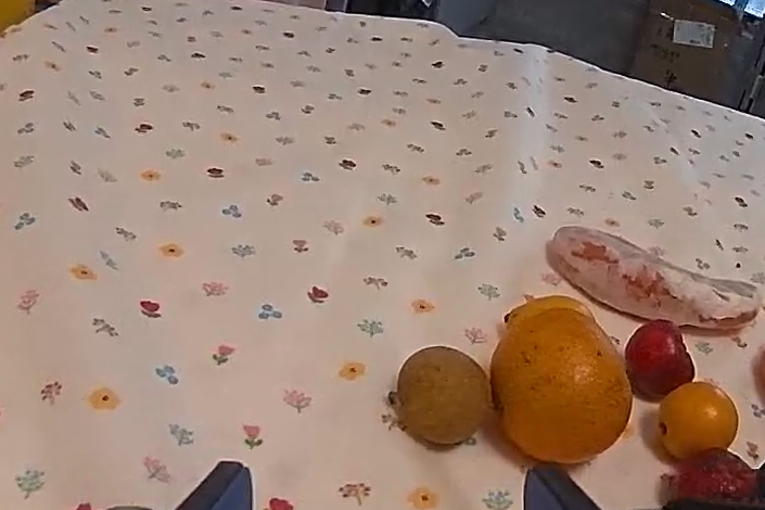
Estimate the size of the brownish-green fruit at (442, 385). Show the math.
Real size: about 2.8 cm
Edges: (442, 346), (442, 447)
Size in pixels = 447 - 346 = 101 px
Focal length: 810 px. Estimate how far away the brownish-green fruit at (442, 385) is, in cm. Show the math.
Depth = focal length * real size / size in pixels = 810 * 2.8 / 101 = 22.5 cm
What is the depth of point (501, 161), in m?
0.36
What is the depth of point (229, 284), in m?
0.26
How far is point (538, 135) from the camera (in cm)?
40.8
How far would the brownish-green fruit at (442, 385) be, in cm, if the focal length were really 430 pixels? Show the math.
Depth = focal length * real size / size in pixels = 430 * 2.8 / 101 = 11.9 cm
